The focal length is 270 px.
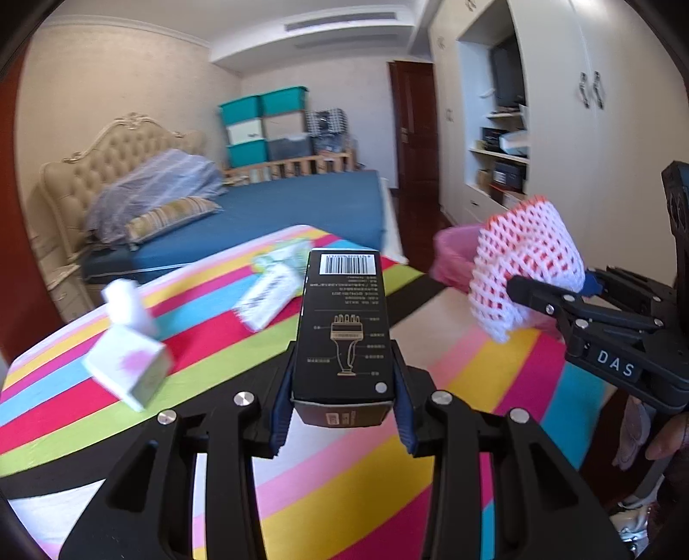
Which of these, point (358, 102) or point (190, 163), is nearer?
point (190, 163)

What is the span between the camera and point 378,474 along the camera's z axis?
13.8 cm

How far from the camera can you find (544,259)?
0.442 ft

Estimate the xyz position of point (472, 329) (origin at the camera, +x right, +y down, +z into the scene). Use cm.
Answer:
(13.0, 4.6, 24.7)

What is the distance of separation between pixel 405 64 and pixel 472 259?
3.961m

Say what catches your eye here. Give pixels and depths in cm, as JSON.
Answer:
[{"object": "striped table", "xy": [387, 495], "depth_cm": 12.5}, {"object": "black box", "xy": [344, 327], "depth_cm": 10.8}]

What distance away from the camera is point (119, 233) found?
45.41 inches

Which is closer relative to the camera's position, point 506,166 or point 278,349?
point 278,349

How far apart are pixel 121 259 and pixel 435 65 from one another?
129.39 inches

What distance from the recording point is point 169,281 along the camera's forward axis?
1.281ft

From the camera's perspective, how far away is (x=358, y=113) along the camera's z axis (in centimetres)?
342.1

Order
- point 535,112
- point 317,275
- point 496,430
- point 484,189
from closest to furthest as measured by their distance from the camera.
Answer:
point 496,430 < point 317,275 < point 535,112 < point 484,189

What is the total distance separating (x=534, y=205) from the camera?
0.531ft

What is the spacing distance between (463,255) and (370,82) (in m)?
4.002

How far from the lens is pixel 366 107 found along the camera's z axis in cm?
335.1

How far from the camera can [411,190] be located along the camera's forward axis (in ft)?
12.324

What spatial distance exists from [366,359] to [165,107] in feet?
10.481

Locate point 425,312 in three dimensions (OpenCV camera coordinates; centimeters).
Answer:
(8.8, 3.1, 28.0)
